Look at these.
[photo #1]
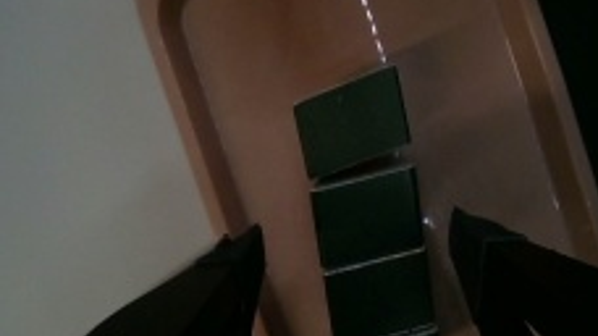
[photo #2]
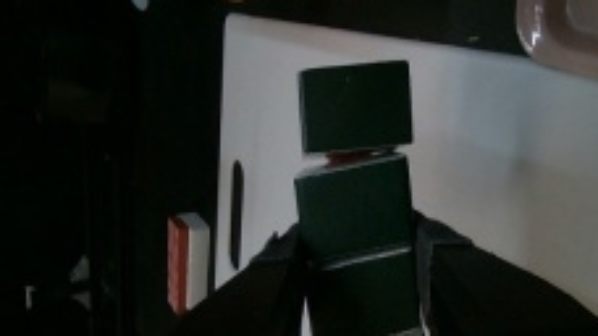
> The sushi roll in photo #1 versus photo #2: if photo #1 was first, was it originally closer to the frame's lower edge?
yes
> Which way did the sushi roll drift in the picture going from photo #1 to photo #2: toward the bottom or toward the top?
toward the top
